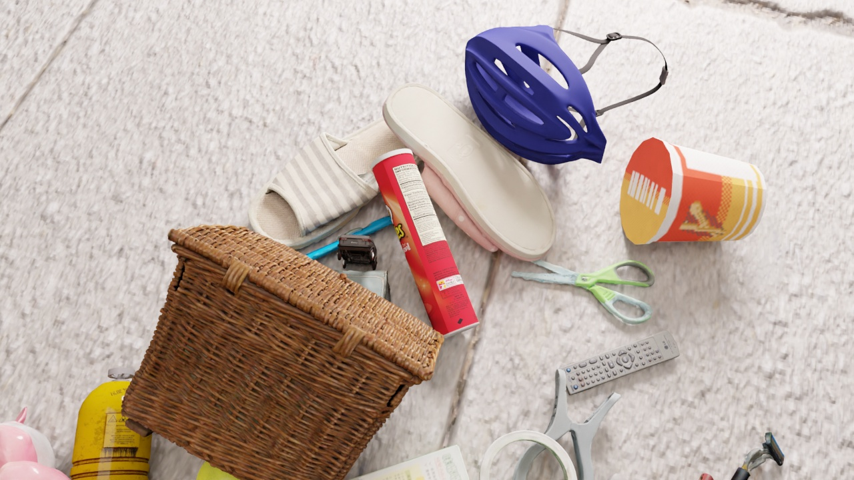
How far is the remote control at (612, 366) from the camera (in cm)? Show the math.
Edges: (565, 381), (676, 342)
Real size across the line of sight ≈ 13.1 cm
Size in pixels = √((676 − 565)² + (381 − 342)²) = 118 px
Focal length ≈ 610 px
Distance from the camera = focal length × real size / size in pixels = 610 × 13.1 / 118 = 67.7 cm
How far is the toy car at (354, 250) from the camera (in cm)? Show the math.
Edges: (337, 252), (376, 252)
Real size across the line of sight ≈ 4.5 cm
Size in pixels = 376 − 337 = 39 px
Distance from the camera = focal length × real size / size in pixels = 610 × 4.5 / 39 = 70.4 cm
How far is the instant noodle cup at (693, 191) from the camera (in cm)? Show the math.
Edges: (620, 191), (766, 191)
Real size across the line of sight ≈ 17.1 cm
Size in pixels = 766 − 620 = 146 px
Distance from the camera = focal length × real size / size in pixels = 610 × 17.1 / 146 = 71.4 cm
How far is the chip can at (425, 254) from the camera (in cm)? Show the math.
Edges: (388, 152), (458, 332)
Real size across the line of sight ≈ 21.8 cm
Size in pixels = √((458 − 388)² + (332 − 152)²) = 193 px
Distance from the camera = focal length × real size / size in pixels = 610 × 21.8 / 193 = 68.9 cm
